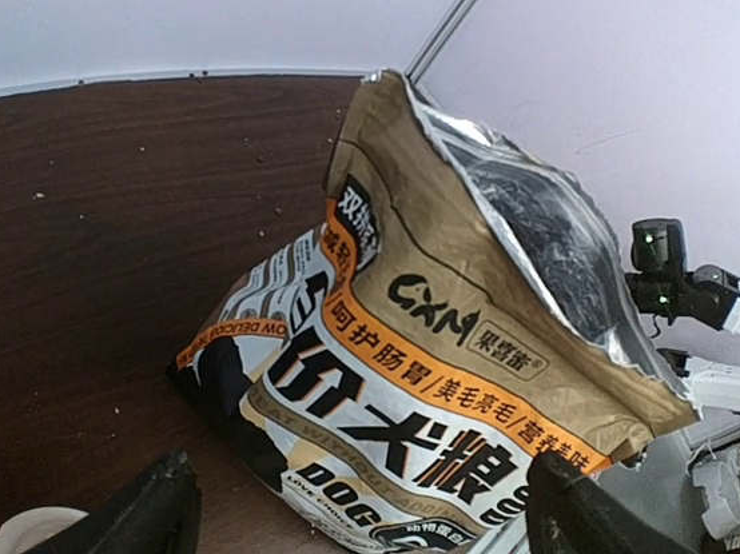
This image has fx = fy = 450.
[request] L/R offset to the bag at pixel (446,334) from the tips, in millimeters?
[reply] Around 31 millimeters right.
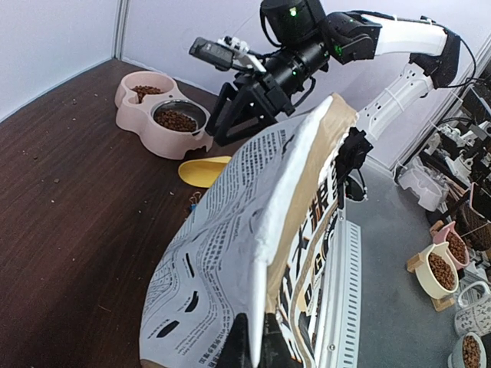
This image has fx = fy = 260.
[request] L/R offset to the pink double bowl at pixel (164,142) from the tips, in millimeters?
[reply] Around 168 millimeters left.
